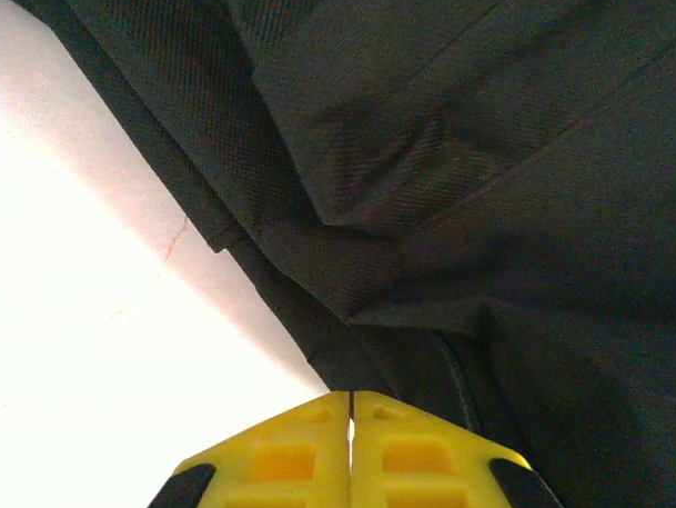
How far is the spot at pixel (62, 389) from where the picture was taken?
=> 14.7 centimeters
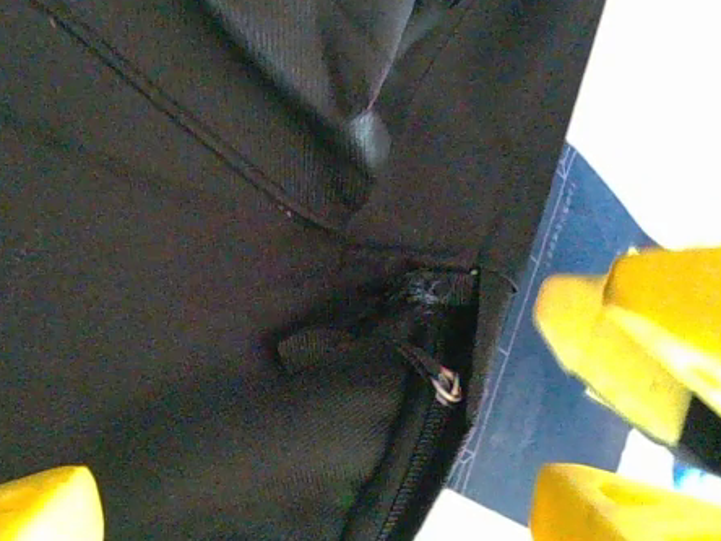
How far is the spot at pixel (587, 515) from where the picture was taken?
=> 8.0 centimeters
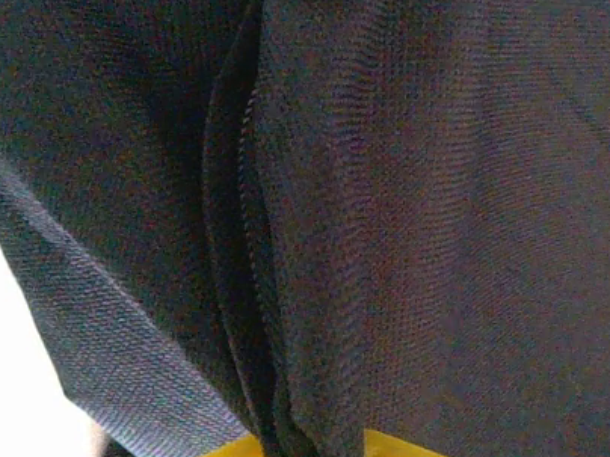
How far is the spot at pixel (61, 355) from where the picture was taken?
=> 11.2 centimeters
